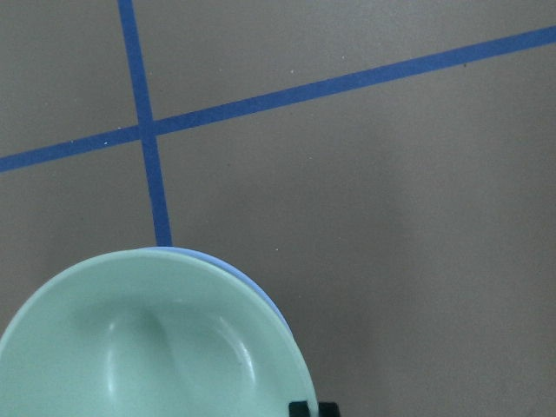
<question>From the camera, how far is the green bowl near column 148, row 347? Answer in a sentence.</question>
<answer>From the viewpoint of this photo, the green bowl near column 148, row 347 is 20.8 centimetres away.</answer>
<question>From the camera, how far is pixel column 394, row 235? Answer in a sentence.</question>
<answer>From the viewpoint of this photo, pixel column 394, row 235 is 23.3 centimetres away.</answer>
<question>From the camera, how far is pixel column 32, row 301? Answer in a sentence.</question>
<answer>From the viewpoint of this photo, pixel column 32, row 301 is 17.5 centimetres away.</answer>
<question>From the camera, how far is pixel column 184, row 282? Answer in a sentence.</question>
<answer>From the viewpoint of this photo, pixel column 184, row 282 is 19.2 centimetres away.</answer>
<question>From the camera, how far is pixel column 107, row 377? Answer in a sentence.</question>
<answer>From the viewpoint of this photo, pixel column 107, row 377 is 20.3 centimetres away.</answer>
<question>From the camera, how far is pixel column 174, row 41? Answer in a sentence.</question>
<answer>From the viewpoint of this photo, pixel column 174, row 41 is 26.0 centimetres away.</answer>
